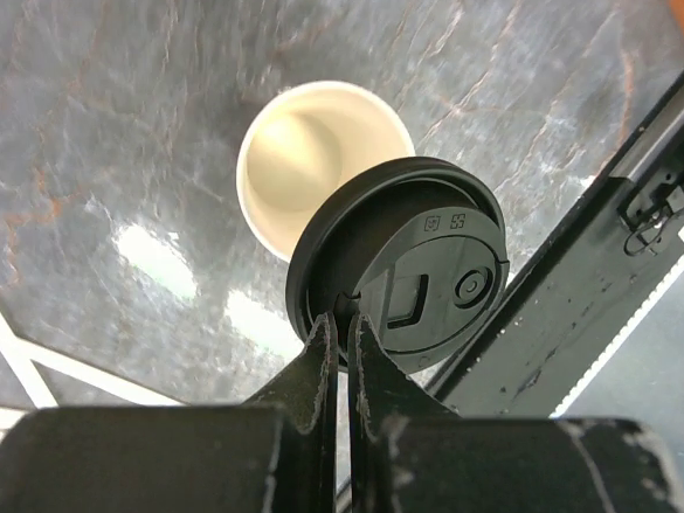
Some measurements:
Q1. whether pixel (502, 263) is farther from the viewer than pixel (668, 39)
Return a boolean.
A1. False

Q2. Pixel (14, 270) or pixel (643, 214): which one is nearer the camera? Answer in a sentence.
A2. Between pixel (14, 270) and pixel (643, 214), the one that comes first in depth is pixel (14, 270).

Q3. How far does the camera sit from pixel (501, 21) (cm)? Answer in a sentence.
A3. The distance from the camera to pixel (501, 21) is 31.9 cm.

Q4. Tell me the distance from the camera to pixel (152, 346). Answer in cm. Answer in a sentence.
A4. The depth at pixel (152, 346) is 30.8 cm.

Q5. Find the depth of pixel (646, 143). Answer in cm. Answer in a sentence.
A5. The camera is separated from pixel (646, 143) by 38.6 cm.

